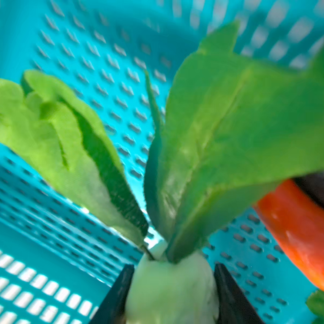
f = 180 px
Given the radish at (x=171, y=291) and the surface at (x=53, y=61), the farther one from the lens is the surface at (x=53, y=61).
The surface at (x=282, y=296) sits 5.6 in from the camera.
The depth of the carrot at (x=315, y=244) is 3.7 in.
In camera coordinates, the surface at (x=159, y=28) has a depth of 4.6 in.
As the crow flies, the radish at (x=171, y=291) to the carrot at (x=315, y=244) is 3.4 in.
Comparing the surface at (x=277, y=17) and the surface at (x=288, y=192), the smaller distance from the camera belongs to the surface at (x=277, y=17).
